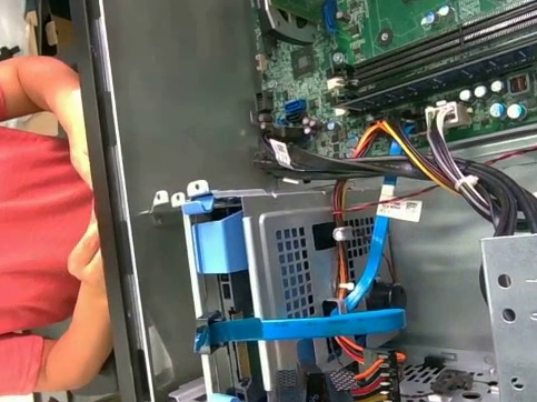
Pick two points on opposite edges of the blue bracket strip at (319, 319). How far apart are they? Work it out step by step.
Physical size ≈ 8.6 cm
Opposite edges: (196, 335), (402, 310)
Size in pixels = √((402 - 196)² + (335 - 310)²) = 208 px
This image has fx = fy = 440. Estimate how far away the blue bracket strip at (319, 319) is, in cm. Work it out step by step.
Distance from the camera = focal length × physical size / size in pixels = 440 × 8.6 / 208 = 18.2 cm
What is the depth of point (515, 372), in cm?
12.8
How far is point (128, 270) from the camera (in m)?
0.26
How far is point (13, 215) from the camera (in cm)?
67.9
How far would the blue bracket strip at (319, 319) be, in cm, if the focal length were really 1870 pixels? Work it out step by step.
Distance from the camera = focal length × physical size / size in pixels = 1870 × 8.6 / 208 = 77.3 cm
